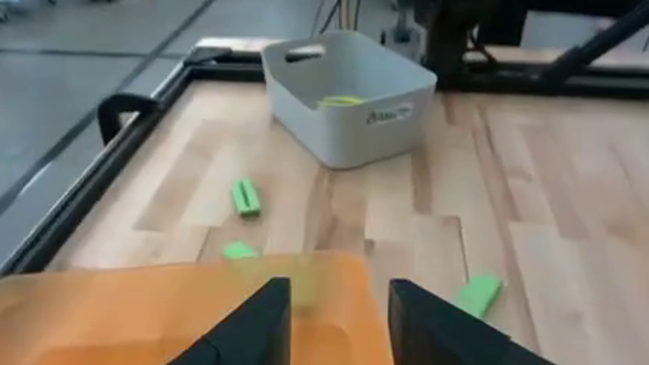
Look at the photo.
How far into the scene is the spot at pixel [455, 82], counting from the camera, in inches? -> 26.9
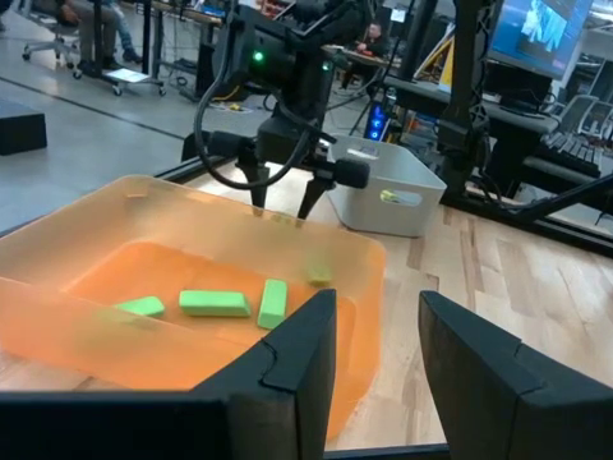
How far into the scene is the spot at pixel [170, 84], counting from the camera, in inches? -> 141.5
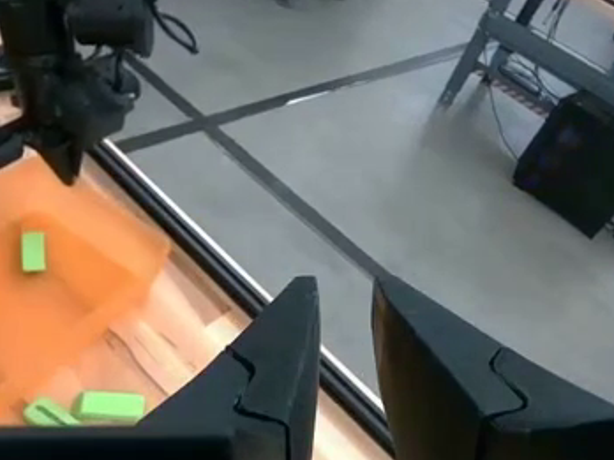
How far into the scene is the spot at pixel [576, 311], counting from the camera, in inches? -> 88.3
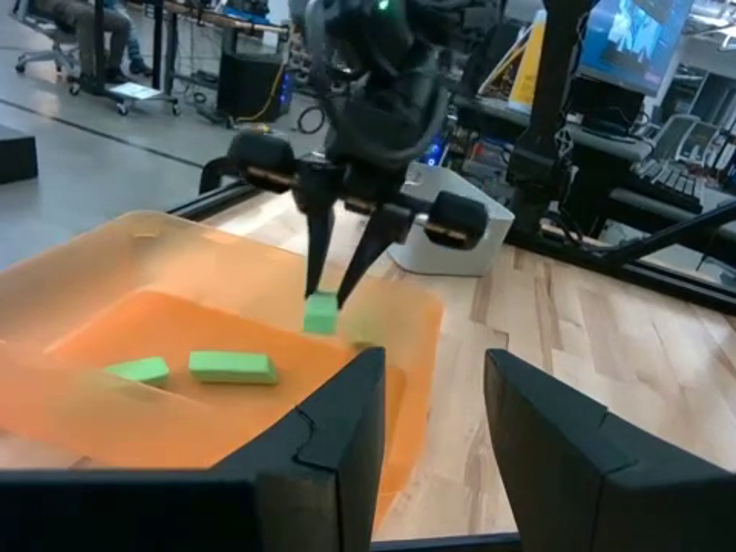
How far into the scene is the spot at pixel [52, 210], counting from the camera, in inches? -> 76.4
